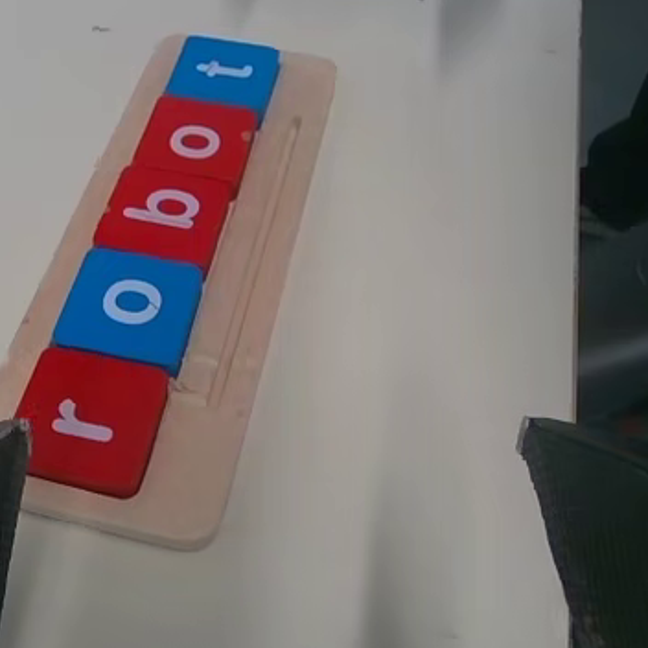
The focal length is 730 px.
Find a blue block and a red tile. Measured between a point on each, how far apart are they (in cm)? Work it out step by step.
Blue block: at (129, 308), depth ≈ 18.1 cm
Red tile: at (166, 216), depth ≈ 19.8 cm
Offset in the image plane ≈ 2.8 cm
Depth offset = 19.8 - 18.1 = 1.7 cm
Straight-line distance = √(offset in the image plane² + depth offset²) = √(2.8² + 1.7²) = 3.3 cm
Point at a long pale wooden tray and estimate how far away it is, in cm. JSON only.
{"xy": [177, 507], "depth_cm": 16.0}
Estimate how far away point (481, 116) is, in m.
0.241
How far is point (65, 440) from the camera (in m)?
0.163
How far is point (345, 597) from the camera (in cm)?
16.0
